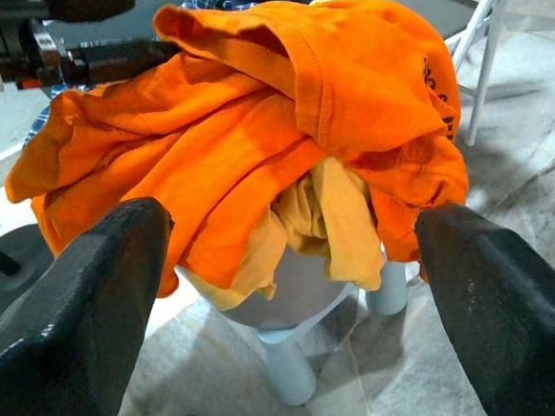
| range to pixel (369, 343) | 78 centimeters |
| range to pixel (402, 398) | 71 centimeters |
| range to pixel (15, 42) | 22 centimeters |
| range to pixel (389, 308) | 79 centimeters |
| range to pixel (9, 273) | 97 centimeters |
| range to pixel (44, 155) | 28 centimeters |
